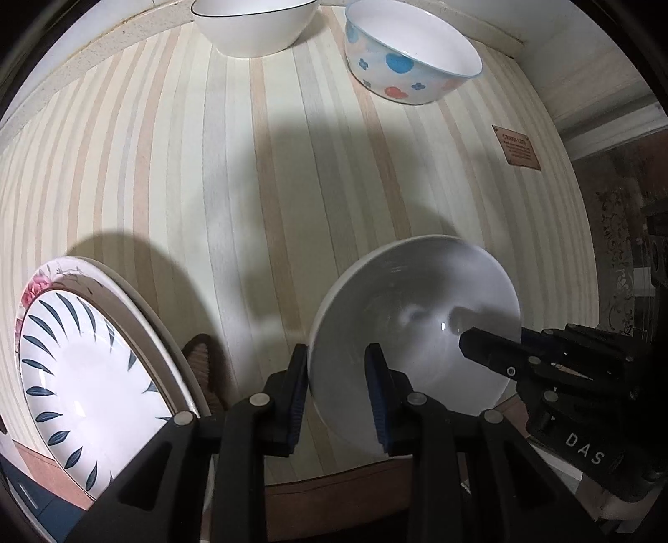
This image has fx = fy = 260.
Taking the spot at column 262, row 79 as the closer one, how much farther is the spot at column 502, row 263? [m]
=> 0.035 meters
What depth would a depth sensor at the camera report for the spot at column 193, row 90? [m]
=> 0.142 meters
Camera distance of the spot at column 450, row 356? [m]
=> 0.153 meters
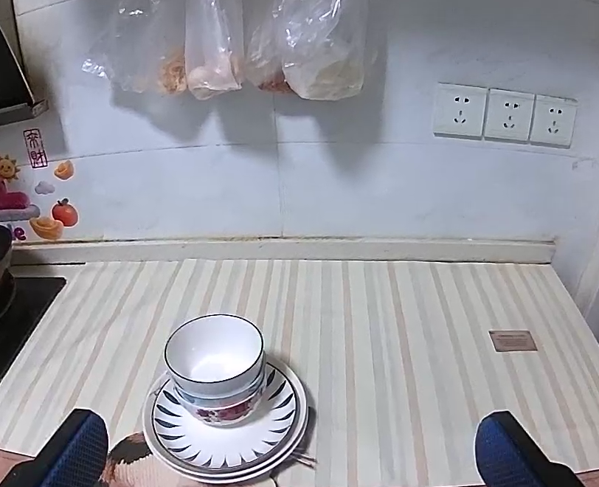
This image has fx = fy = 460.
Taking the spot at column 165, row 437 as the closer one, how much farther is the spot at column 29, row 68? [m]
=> 0.191 meters
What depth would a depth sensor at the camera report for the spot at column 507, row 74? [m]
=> 0.664 meters
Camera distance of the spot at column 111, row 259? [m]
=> 0.887 meters
